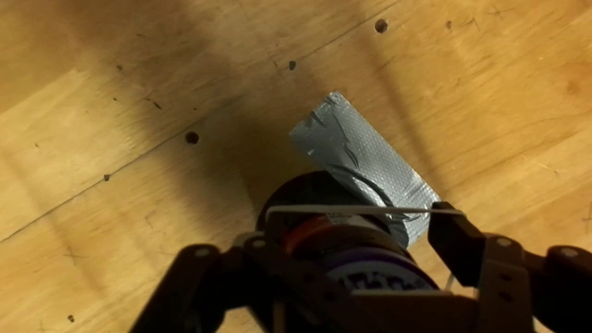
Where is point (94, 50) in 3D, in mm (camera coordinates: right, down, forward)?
(-141, -82, 235)

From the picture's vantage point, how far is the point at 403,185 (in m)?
0.26

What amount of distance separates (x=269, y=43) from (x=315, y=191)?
0.11 metres

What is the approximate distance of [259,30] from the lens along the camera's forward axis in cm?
23.7

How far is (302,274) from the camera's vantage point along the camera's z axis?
3.63 inches

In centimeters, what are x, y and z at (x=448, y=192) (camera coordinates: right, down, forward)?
(11.5, 1.8, 25.8)

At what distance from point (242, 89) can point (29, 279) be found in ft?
0.70

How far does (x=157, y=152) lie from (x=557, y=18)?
0.993ft

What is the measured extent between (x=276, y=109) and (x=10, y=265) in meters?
0.23

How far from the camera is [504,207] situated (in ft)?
0.86

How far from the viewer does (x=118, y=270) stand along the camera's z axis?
10.12 inches

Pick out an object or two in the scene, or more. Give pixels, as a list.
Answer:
- pale rubber band [333, 209]

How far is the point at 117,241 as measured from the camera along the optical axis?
0.835ft

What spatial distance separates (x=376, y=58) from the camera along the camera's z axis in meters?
0.24

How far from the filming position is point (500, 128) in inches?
9.97
